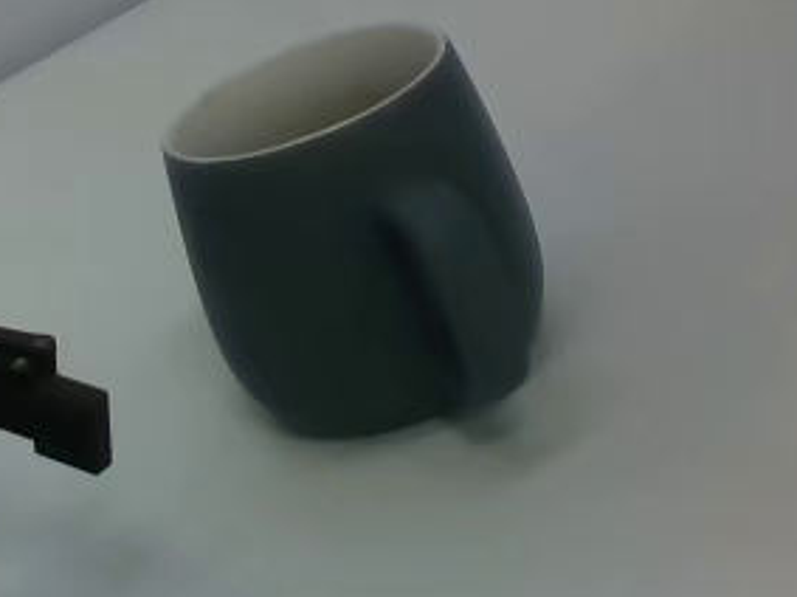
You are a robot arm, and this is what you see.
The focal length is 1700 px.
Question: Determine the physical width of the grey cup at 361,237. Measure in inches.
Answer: 3.5 in

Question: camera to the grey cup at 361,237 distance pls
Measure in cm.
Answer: 43.3 cm

